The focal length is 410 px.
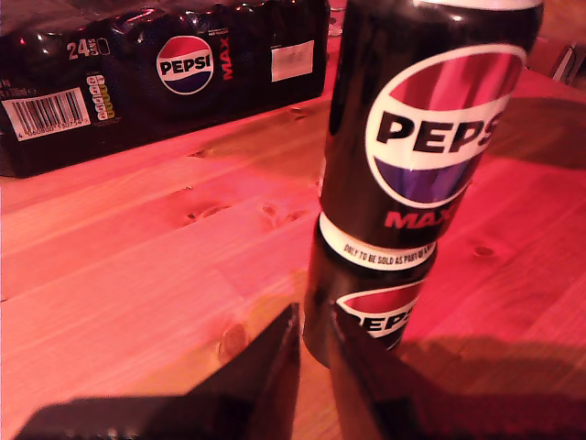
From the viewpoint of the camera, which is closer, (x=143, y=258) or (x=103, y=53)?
(x=143, y=258)

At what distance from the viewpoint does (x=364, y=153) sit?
156 millimetres

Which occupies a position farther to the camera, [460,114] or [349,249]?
[349,249]

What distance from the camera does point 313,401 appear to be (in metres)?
0.249

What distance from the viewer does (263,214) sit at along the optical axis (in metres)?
0.370

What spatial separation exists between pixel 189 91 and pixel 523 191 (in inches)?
14.03

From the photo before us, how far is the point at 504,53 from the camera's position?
0.411 ft

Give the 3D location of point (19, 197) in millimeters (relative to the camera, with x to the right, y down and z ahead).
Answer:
(-242, -24, 360)

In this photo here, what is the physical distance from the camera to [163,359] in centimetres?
26.2

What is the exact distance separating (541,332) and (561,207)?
16.8cm

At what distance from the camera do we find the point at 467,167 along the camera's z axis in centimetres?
16.0

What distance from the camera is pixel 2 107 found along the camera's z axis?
0.335 metres

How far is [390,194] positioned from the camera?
0.534ft

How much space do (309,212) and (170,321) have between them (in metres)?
0.155

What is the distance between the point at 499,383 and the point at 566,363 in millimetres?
56

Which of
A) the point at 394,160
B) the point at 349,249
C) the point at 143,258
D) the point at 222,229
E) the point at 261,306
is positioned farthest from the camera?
the point at 222,229

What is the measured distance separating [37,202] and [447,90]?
354 mm

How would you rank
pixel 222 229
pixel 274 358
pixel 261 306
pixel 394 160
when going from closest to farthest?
pixel 274 358
pixel 394 160
pixel 261 306
pixel 222 229

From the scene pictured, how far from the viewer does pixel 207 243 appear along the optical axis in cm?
33.8

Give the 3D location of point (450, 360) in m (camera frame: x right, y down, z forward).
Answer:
(0.100, 0.090, 0.278)

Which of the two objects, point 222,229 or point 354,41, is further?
point 222,229

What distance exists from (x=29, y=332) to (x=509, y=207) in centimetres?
41.1

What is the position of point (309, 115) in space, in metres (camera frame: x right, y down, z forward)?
(0.013, -0.133, 0.507)
